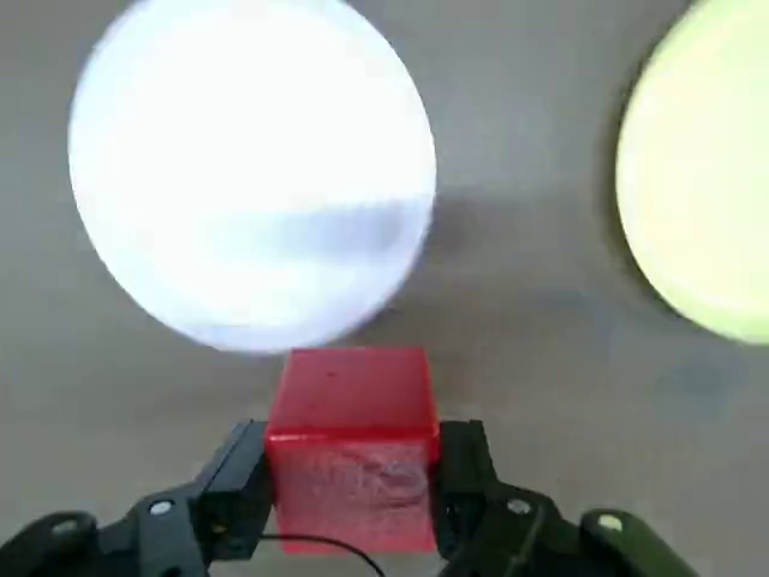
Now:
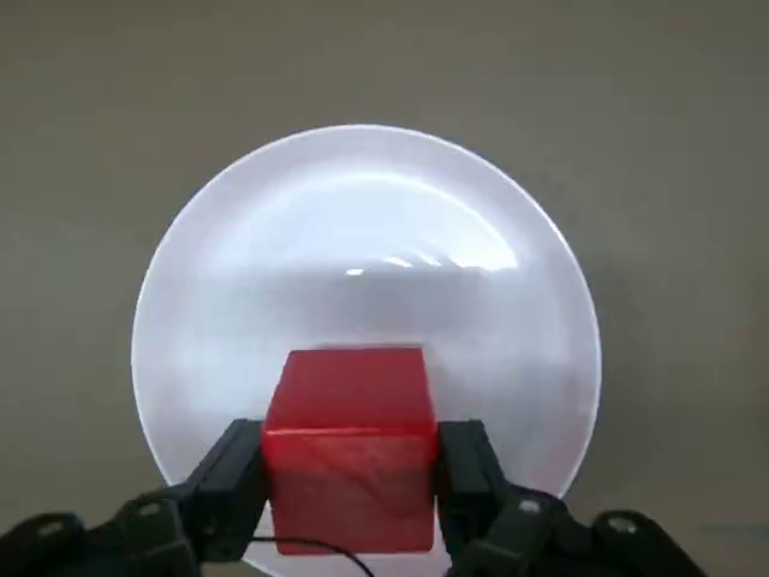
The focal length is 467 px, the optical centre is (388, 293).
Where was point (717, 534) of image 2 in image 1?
[530, 300]
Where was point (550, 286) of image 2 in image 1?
[403, 109]
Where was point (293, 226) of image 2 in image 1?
[199, 65]
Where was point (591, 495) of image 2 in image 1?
[442, 277]
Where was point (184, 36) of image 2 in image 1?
out of view
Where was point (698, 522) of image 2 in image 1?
[517, 292]
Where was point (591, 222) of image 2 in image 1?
[440, 59]
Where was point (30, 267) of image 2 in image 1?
out of view
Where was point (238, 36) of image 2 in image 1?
out of view
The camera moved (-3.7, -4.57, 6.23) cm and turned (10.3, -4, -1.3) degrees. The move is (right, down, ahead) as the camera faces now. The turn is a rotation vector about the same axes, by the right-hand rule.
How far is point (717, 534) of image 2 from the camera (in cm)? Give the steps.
Match in image 1: (530, 300)
Lens distortion: small
Without the rotation = (530, 300) rotated by (-10.3, 4, 1.3) degrees = (569, 390)
Parallax in x = 569 − 717 = -148 px
Pixels from centre = 569 − 388 = 181 px
Depth = (focal length × move right − pixels from centre × move ahead) / parallax = (467 × (-3.7) − 181 × 6.23) / (-148) = (-1727.9 − 1127.63) / (-148) = -2855.53 / (-148) = 19.3 cm
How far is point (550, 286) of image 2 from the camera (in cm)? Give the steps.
Match in image 1: (403, 109)
Lens distortion: small
Without the rotation = (403, 109) rotated by (-10.3, 4, 1.3) degrees = (437, 201)
Parallax in x = 437 − 550 = -113 px
Pixels from centre = 437 − 388 = 49 px
Depth = (focal length × move right − pixels from centre × move ahead) / parallax = (467 × (-3.7) − 49 × 6.23) / (-113) = (-1727.9 − 305.27) / (-113) = -2033.17 / (-113) = 18.0 cm
